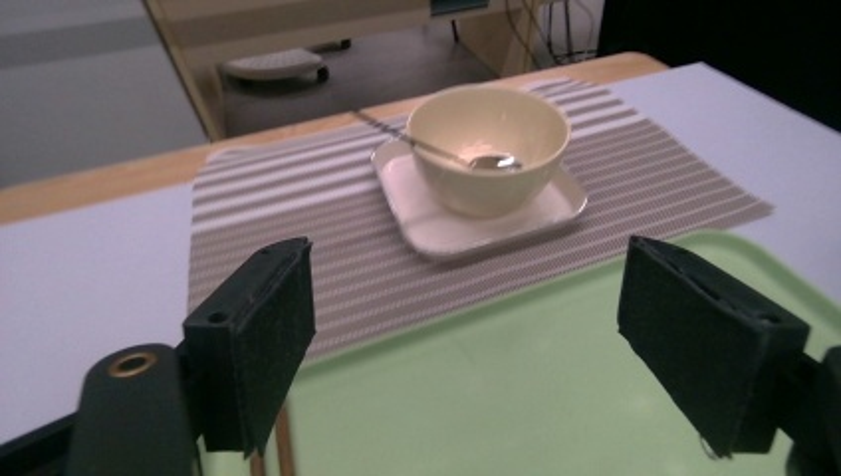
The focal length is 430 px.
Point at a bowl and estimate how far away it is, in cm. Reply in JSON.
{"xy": [477, 119], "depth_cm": 36.8}
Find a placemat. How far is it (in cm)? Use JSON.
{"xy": [288, 189], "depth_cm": 38.4}
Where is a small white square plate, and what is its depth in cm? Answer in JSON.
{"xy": [447, 235], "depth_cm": 33.2}
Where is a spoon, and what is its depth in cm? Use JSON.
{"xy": [500, 159], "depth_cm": 37.1}
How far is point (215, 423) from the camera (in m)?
0.07
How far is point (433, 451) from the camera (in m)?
0.22
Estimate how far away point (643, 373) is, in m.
0.25
